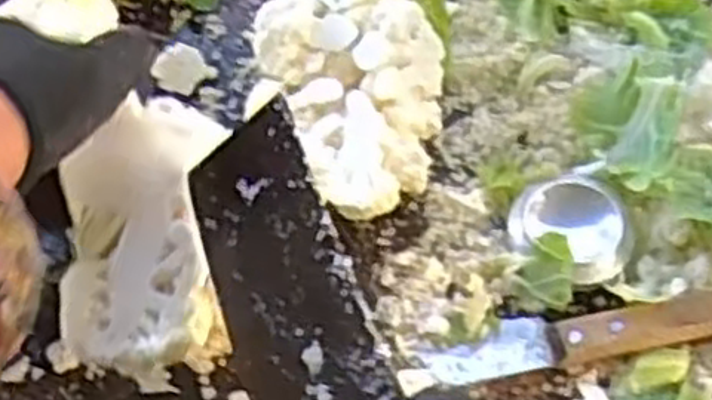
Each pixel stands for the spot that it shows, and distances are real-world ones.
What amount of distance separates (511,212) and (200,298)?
175mm

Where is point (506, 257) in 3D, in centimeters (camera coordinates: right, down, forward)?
(7.5, 2.9, 52.7)

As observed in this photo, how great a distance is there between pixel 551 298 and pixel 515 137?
10.3cm

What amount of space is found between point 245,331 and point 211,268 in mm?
32

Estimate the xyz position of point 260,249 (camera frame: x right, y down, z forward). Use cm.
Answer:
(-3.9, 2.0, 42.6)

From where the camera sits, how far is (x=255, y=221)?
0.43m

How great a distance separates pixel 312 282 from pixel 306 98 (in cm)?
16.0

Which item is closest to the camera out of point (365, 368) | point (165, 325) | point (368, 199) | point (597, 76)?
point (365, 368)

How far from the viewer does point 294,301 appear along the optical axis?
1.348 feet

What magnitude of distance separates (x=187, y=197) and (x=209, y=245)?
2.5cm

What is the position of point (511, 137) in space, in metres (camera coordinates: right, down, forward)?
(0.085, -0.035, 0.578)

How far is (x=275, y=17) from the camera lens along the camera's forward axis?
55.2cm

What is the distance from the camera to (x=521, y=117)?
0.58 meters

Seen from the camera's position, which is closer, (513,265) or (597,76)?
(513,265)

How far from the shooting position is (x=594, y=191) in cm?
53.8

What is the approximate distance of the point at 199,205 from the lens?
0.46 m

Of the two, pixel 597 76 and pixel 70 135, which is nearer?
pixel 70 135

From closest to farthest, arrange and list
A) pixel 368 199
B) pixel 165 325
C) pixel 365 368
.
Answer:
pixel 365 368 < pixel 165 325 < pixel 368 199

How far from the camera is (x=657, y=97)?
0.55m

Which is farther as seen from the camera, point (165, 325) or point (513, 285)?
point (513, 285)

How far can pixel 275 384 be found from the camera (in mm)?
419

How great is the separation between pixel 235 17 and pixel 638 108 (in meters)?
0.24

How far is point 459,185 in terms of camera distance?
0.56m
